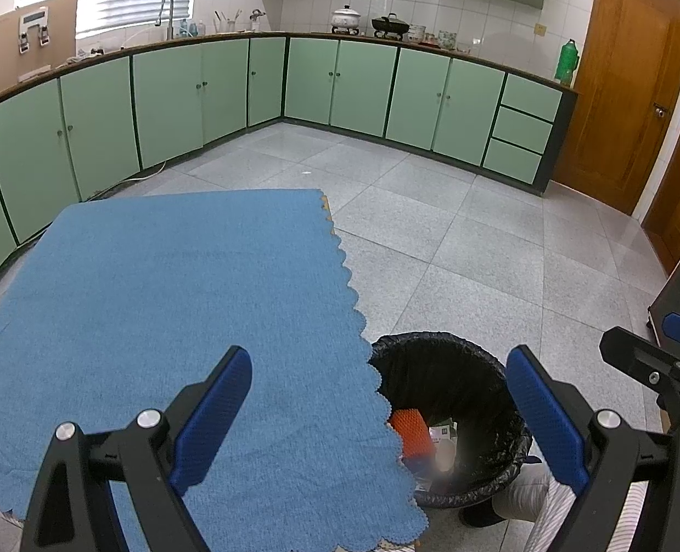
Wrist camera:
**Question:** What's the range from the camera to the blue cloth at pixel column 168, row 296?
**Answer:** Somewhere near 0.37 meters.

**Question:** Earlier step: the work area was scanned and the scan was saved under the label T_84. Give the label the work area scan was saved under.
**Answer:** T_84

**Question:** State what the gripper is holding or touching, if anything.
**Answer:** Nothing; the jaws are empty.

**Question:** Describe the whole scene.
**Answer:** A kitchen has light green cabinets along a curved-looking counter, with pots and other kitchen items on top. In the foreground, a table is covered with a blue, scallop-edged cloth, and a bin with a black liner stands beside it on a grey tiled floor. Black gripper arms with blue pads reach in from the lower edges.

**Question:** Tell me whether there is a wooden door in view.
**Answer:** Yes, there is a brown wooden door in view.

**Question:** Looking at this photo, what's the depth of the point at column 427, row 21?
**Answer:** The point at column 427, row 21 sits about 2.04 meters away.

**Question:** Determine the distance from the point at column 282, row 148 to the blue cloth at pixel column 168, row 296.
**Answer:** That's roughly 1.97 meters.

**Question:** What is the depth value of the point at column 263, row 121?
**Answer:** Maybe 2.43 meters.

